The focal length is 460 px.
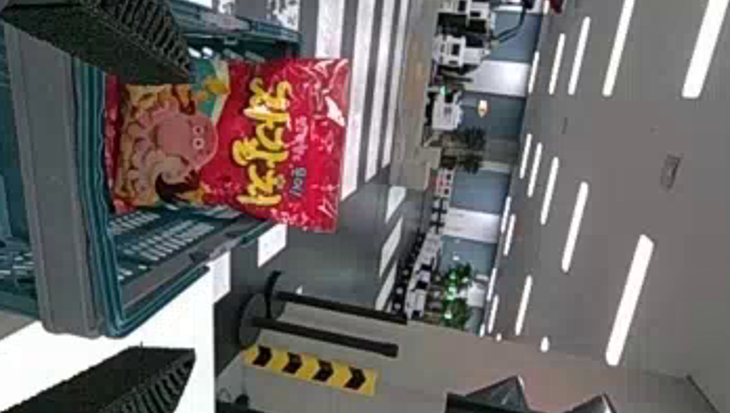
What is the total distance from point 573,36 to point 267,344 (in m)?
8.260

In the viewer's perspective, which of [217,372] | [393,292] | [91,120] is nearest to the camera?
[91,120]

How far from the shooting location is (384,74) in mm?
5249

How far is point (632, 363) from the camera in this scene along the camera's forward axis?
12.060 feet

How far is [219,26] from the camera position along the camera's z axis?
0.339m

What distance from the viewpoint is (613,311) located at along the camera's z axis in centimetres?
427.4

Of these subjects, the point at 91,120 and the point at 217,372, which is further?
the point at 217,372

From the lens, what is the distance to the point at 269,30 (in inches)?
16.23

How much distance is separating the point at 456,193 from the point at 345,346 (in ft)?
36.156

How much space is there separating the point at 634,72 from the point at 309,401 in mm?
4725

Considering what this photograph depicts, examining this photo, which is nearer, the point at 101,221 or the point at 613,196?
the point at 101,221

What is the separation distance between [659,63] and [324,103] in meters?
4.875

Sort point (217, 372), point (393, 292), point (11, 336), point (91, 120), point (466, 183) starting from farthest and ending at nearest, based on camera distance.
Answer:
point (466, 183), point (393, 292), point (217, 372), point (11, 336), point (91, 120)

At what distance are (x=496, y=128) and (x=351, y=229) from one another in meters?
9.129

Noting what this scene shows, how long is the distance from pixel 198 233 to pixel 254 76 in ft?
0.526

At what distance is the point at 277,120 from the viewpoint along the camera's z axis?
0.440 metres

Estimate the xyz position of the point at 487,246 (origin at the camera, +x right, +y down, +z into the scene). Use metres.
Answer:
(3.604, 1.177, 13.352)

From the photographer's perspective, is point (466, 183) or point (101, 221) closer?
point (101, 221)

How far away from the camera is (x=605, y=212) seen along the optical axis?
16.611 feet

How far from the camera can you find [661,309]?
3351 millimetres

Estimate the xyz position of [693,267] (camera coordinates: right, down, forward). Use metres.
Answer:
(2.215, 0.412, 3.033)

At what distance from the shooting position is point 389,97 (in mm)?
5649

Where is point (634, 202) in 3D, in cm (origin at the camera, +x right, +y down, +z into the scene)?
(253.7, -3.9, 425.8)
